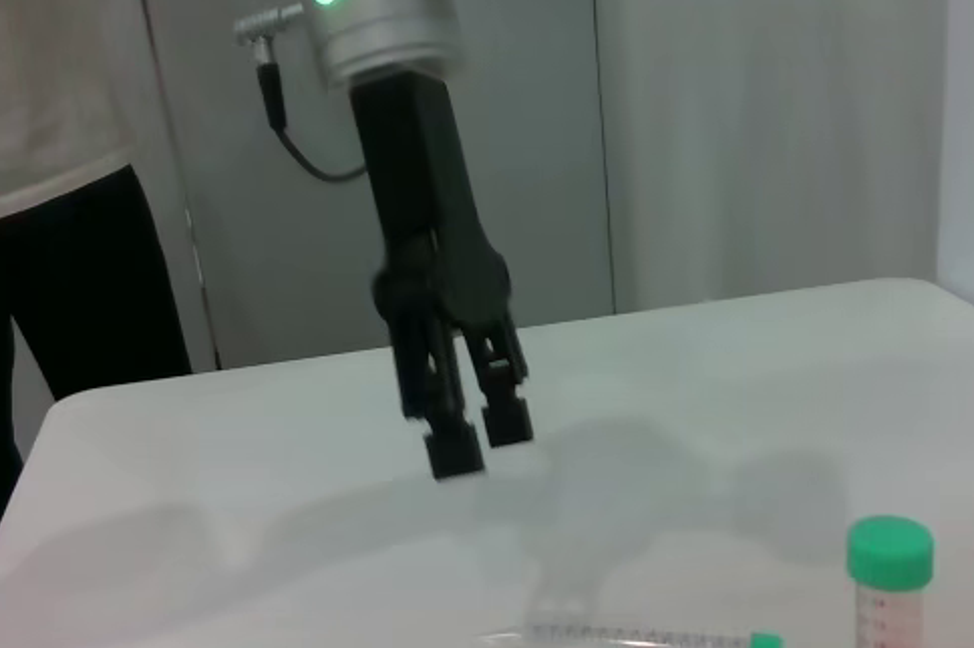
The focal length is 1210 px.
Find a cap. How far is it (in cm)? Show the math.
Pixel: (890, 550)
Opposite edges: (848, 553), (932, 553)
Apparent span = 932 − 848 = 84 px
Physical span ≈ 2.0 cm
Distance from the camera = focal length × physical span ÷ apparent span = 1210 × 2.0 ÷ 84 = 28.8 cm
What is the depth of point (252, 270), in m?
2.044
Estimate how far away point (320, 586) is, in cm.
55.9
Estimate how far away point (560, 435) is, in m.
0.689
